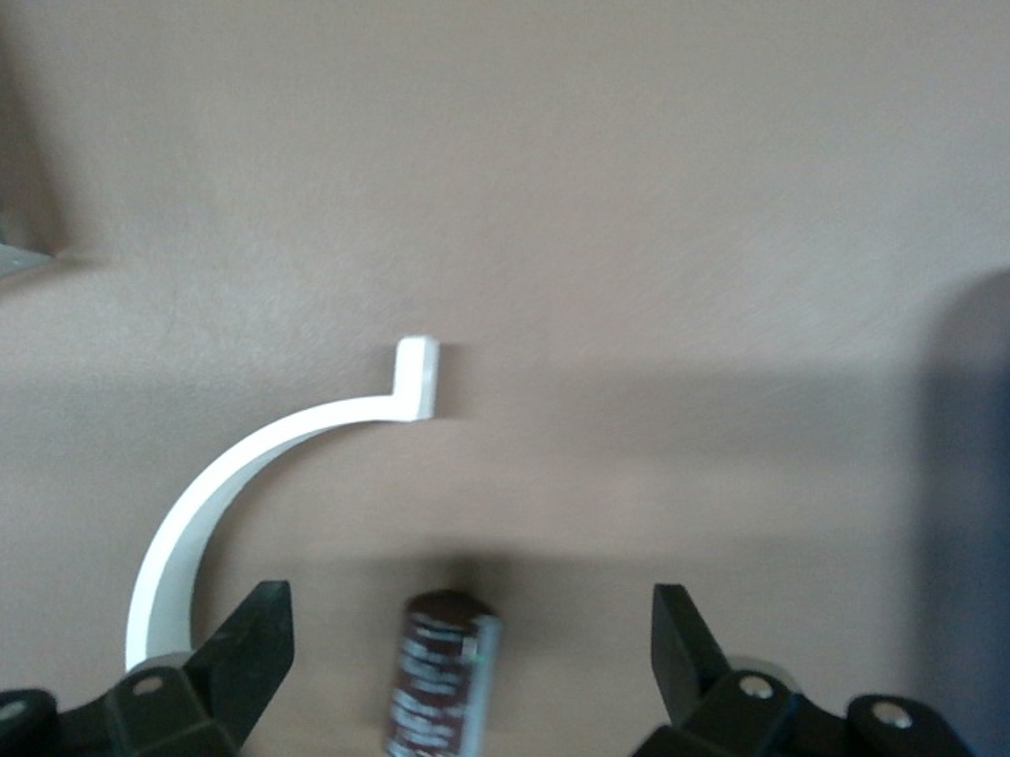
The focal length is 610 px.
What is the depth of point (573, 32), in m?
0.201
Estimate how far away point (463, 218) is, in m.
0.204
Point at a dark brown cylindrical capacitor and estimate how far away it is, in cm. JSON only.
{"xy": [447, 650], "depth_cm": 18.1}
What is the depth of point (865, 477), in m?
0.204
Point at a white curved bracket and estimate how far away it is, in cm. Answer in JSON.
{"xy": [166, 579], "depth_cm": 19.0}
